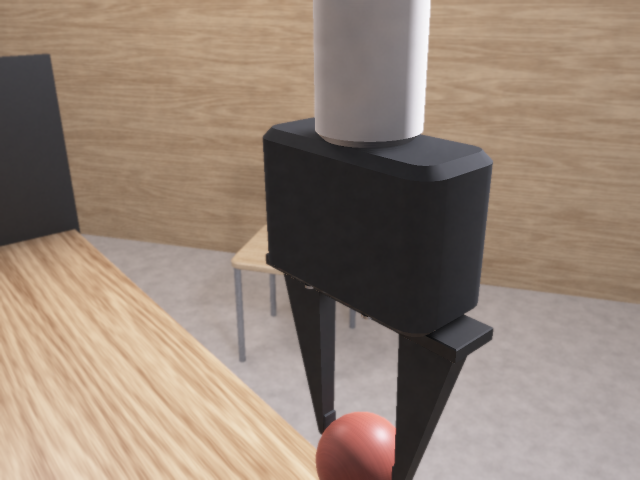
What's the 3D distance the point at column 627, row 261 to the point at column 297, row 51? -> around 6.2 ft
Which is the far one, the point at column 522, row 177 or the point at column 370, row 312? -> the point at column 522, row 177
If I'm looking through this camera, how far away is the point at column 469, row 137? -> around 9.2 ft
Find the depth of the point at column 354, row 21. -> around 0.6 ft
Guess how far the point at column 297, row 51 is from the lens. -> around 9.5 ft
